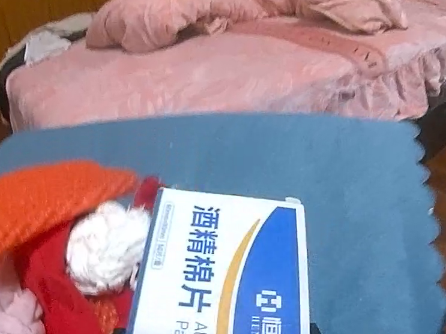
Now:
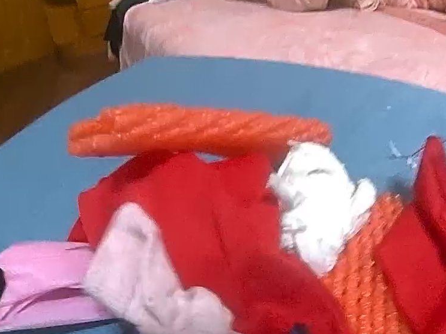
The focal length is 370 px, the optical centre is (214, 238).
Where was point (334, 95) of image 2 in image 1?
[131, 145]
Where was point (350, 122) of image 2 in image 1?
[136, 167]
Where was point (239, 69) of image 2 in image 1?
[69, 136]
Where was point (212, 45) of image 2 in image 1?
[67, 108]
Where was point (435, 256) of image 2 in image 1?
hidden
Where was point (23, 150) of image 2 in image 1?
out of view
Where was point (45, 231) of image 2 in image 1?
out of view
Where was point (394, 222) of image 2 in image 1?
hidden
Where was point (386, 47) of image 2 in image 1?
[220, 70]
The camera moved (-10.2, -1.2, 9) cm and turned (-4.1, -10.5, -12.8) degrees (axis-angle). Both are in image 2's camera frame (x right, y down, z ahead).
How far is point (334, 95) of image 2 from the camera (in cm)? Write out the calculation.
Match in image 1: (131, 145)
Lens distortion: too large to triangulate
Depth by eye ≈ 30.9 cm
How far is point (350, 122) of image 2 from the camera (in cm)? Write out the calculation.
Match in image 1: (136, 167)
Lens distortion: too large to triangulate
Depth by eye ≈ 27.3 cm
